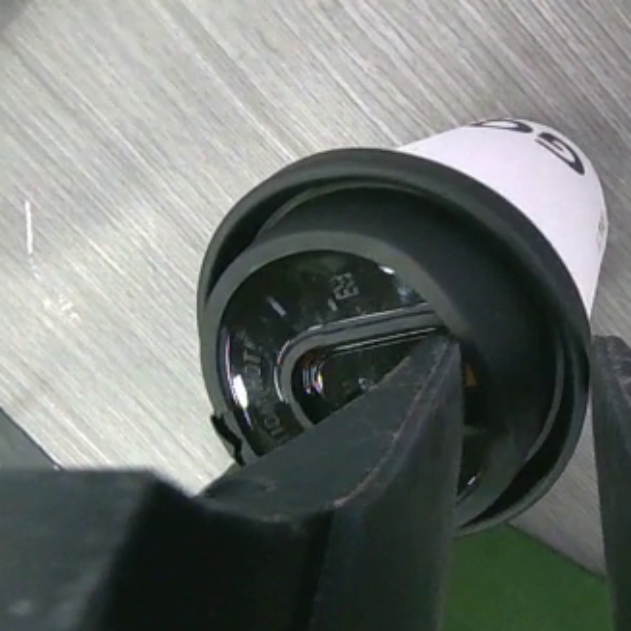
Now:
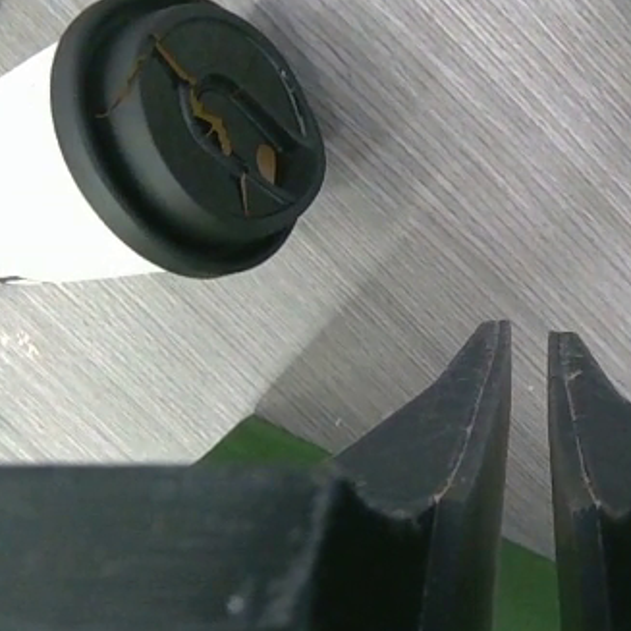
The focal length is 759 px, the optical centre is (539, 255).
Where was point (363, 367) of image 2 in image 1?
hidden
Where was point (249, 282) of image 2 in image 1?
hidden
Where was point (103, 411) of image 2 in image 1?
[143, 382]
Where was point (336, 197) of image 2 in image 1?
hidden
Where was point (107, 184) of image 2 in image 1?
moved
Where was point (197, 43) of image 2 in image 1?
moved
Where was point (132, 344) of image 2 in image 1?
[175, 319]
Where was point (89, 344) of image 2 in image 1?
[132, 315]
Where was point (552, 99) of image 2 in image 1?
[630, 100]
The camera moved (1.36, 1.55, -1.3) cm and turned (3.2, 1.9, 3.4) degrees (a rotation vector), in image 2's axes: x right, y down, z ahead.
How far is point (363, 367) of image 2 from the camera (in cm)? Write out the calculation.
Match in image 1: hidden, so can't triangulate
Depth ≈ 30.3 cm
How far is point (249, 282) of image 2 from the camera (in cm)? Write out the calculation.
Match in image 1: hidden, so can't triangulate
Depth ≈ 30.0 cm
